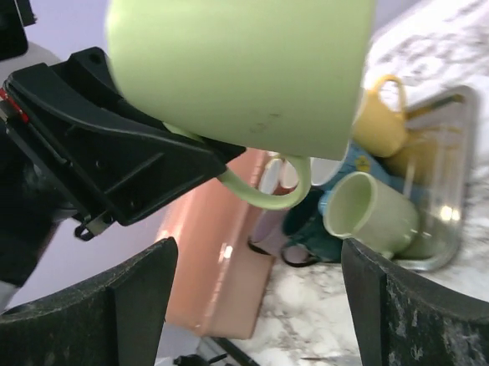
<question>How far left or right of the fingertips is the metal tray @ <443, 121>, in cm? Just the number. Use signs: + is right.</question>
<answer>24.7</answer>
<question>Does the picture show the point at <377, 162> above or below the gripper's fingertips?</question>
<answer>above</answer>
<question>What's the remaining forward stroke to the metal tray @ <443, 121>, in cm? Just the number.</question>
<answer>29.4</answer>
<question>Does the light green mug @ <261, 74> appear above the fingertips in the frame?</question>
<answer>yes</answer>
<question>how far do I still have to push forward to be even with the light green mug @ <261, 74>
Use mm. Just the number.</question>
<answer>27</answer>
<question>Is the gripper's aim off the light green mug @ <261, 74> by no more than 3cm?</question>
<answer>no</answer>
